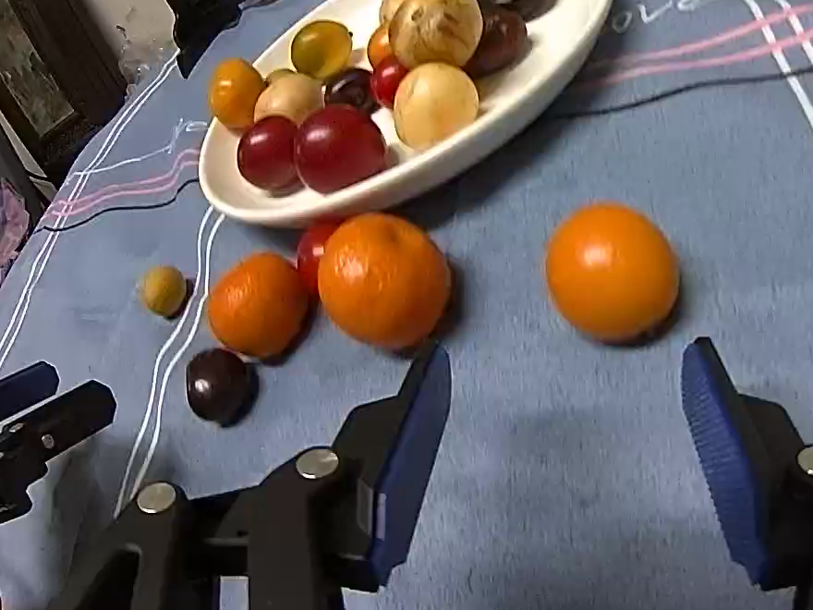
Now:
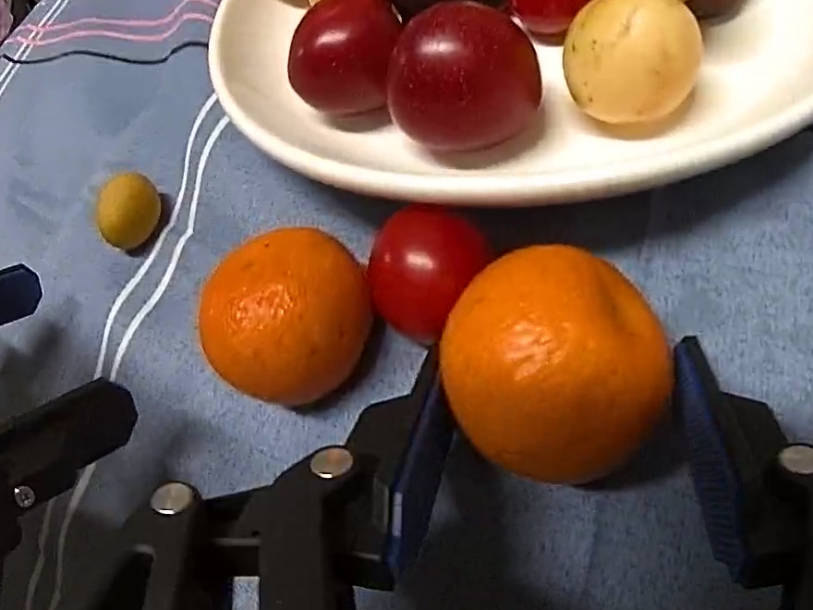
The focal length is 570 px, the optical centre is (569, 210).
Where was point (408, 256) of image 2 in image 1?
[313, 250]
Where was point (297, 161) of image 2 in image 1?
[252, 217]
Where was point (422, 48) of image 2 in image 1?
[308, 137]
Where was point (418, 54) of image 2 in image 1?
[306, 141]
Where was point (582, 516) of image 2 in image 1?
hidden
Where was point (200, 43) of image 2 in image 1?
[194, 179]
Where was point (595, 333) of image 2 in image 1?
[375, 241]
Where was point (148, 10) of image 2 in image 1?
[154, 170]
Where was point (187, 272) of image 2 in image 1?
[205, 315]
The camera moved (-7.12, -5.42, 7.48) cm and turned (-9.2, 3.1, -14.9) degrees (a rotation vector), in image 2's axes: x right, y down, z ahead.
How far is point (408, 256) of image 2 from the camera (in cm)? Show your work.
Same point in image 1: (313, 250)
Lens distortion: too large to triangulate
Depth by eye ≈ 12.1 cm
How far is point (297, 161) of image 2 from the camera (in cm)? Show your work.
Same point in image 1: (252, 217)
Lens distortion: too large to triangulate
Depth by eye ≈ 12.8 cm
